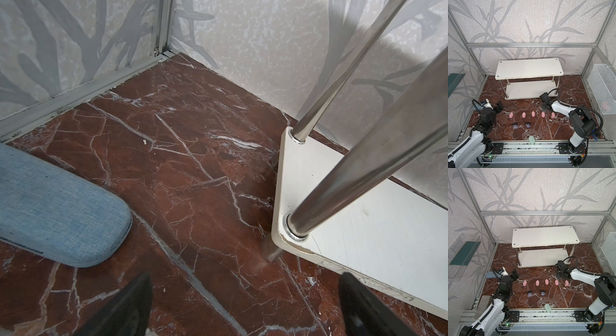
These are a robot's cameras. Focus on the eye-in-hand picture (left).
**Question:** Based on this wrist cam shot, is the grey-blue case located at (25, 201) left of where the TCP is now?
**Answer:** Yes

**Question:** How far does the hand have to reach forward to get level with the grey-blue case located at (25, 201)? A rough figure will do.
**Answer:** 7 centimeters

